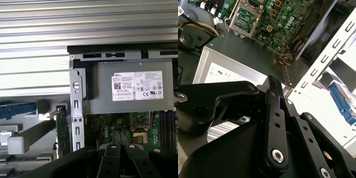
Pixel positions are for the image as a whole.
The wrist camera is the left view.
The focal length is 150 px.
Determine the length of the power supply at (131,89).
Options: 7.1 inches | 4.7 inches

4.7 inches

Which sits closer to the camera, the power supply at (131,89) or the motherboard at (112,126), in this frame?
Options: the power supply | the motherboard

the power supply

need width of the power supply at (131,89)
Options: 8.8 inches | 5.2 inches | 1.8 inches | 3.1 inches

3.1 inches

